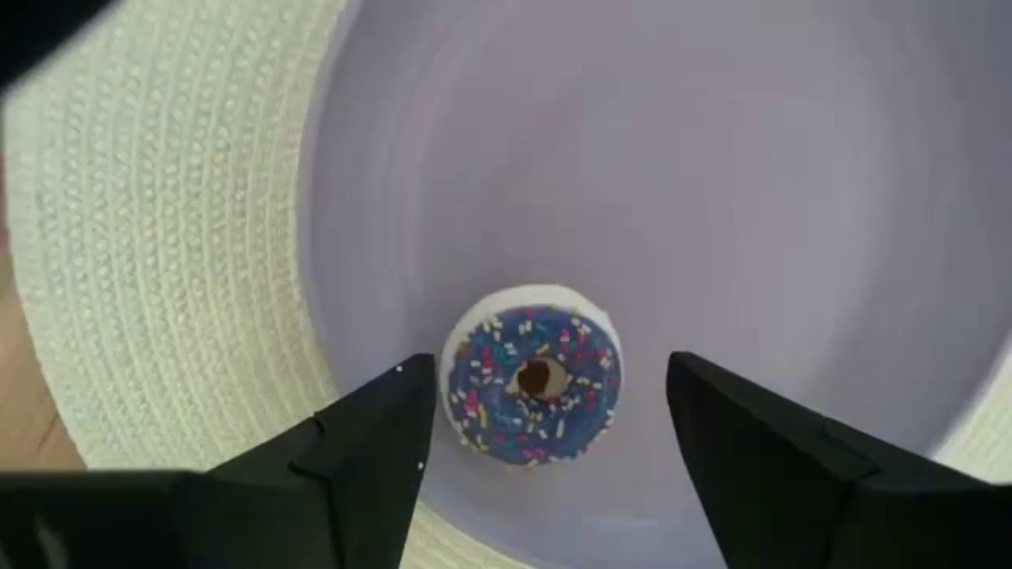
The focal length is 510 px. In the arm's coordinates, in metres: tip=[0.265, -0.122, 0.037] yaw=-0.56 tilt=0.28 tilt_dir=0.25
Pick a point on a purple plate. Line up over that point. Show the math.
Purple plate: at (713, 174)
Where the gripper would land: (536, 357)
Gap right in the image ~ 0.054 m
Gap up in the image ~ 0.046 m
Image right, in the arm's axes = (cos(yaw), sin(yaw)) = (cos(-0.56), sin(-0.56)) = (0.847, -0.531)
Image up, in the arm's axes = (-sin(yaw), cos(yaw)) = (0.531, 0.847)
Move = gap right * image right + gap up * image up = 0.054 * (0.847, -0.531) + 0.046 * (0.531, 0.847) = (0.070, 0.010) m
Target = tip + move = (0.265, -0.122) + (0.070, 0.010) = (0.335, -0.112) m
Length of the move = sqrt(0.070**2 + 0.010**2) = 0.071 m
Already lined up (within 0.02 m)? 0.071 >= 0.02, so no
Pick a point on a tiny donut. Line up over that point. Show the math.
Tiny donut: at (532, 375)
Where the gripper would land: (536, 357)
Gap right in the image ~ 0.000 m
Gap up in the image ~ -0.005 m
Image right, in the arm's axes = (cos(yaw), sin(yaw)) = (cos(-0.56), sin(-0.56)) = (0.847, -0.531)
Image up, in the arm's axes = (-sin(yaw), cos(yaw)) = (0.531, 0.847)
Move = gap right * image right + gap up * image up = 0.000 * (0.847, -0.531) + (-0.005) * (0.531, 0.847) = (-0.003, -0.004) m
Target = tip + move = (0.265, -0.122) + (-0.003, -0.004) = (0.262, -0.126) m
Length of the move = sqrt((-0.003)**2 + (-0.004)**2) = 0.005 m
Already lined up (within 0.02 m)? 0.005 < 0.02, so yes
